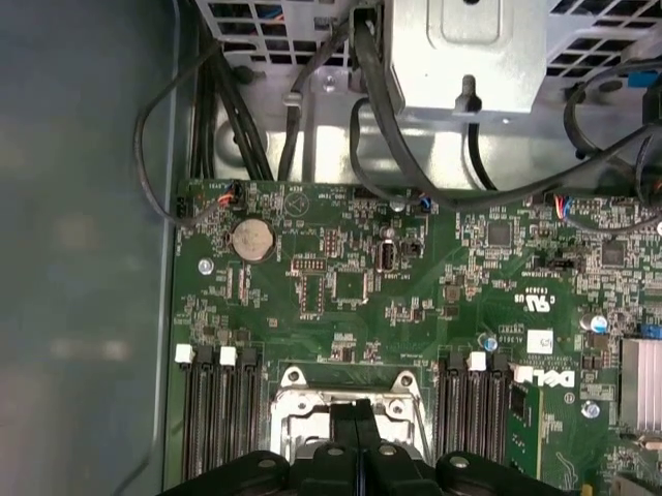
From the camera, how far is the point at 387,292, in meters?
0.205 m.
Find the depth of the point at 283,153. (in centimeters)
21.8 cm.
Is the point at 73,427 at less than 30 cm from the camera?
Yes.
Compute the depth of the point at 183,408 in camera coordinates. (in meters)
0.202 m.
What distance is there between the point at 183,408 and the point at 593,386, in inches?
8.1 in.
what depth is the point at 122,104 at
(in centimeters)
15.5 cm.
